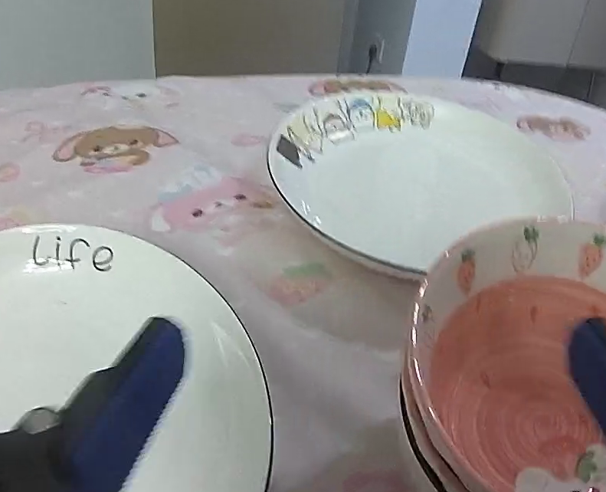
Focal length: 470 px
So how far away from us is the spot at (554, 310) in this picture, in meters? About 0.176 meters.
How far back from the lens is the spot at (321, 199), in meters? Roughly 0.296 meters.
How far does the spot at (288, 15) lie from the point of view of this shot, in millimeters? Roughly 1139 millimeters from the viewpoint.
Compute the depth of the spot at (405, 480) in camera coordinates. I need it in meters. It's 0.177 meters away.
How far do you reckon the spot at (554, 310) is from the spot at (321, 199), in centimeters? Roughly 16.3 centimeters.
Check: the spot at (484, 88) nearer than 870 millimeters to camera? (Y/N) Y.
